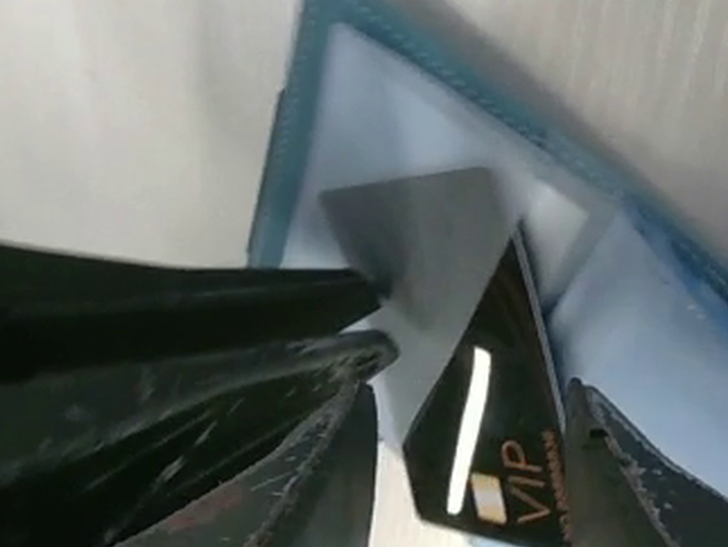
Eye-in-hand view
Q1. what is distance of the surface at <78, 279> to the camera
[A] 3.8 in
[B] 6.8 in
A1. B

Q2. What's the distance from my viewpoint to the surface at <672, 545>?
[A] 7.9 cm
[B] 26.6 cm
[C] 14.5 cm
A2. A

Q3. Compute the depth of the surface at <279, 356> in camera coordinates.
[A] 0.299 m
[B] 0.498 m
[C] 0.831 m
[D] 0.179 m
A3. D

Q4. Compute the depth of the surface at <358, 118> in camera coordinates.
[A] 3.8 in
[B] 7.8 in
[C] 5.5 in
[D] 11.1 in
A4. B

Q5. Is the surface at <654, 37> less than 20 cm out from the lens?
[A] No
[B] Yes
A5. B

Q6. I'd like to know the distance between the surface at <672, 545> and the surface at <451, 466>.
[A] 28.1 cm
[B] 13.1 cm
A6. B

